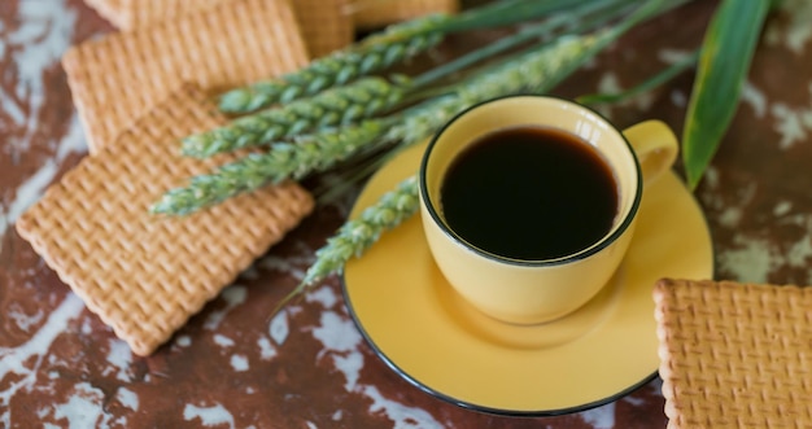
Question: The cup rim at pixel <529, 262> less wide than 20cm?
Answer: yes

Question: More than 2.6cm wide: is that true of the green wheat ear at pixel <339, 66>?
Answer: no

Question: Tell me how wide the yellow coffee cup at pixel <536, 202> is.
Answer: 7.2cm

